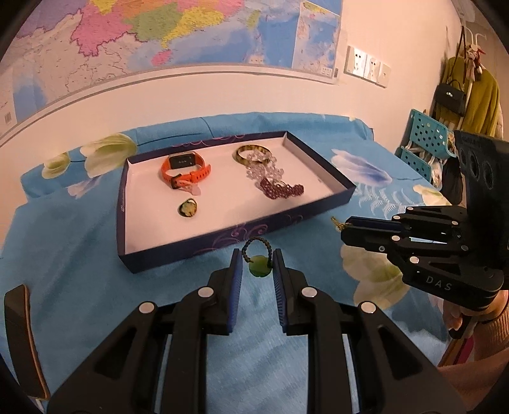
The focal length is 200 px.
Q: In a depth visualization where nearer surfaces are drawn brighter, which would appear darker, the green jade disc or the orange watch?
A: the orange watch
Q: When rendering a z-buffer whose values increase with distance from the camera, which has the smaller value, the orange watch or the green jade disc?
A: the green jade disc
